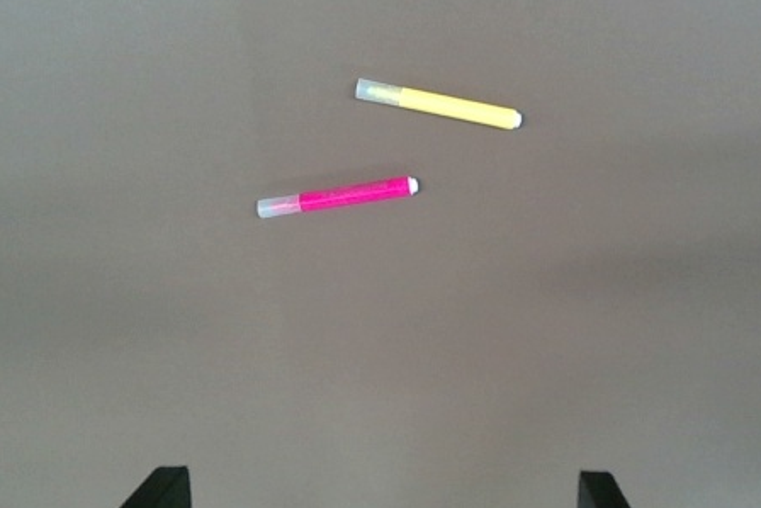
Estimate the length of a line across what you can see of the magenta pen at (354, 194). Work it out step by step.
Real span ≈ 13.7 cm
Edges: (256, 209), (418, 185)
Apparent span = √((418 - 256)² + (209 - 185)²) = 164 px
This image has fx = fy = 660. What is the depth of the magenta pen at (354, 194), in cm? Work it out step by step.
Distance from the camera = focal length · real span / apparent span = 660 · 13.7 / 164 = 55.1 cm
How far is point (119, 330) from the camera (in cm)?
58.8
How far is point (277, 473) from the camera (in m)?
0.642
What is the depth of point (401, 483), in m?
0.649
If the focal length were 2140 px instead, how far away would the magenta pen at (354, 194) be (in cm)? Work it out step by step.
Distance from the camera = focal length · real span / apparent span = 2140 · 13.7 / 164 = 178.8 cm
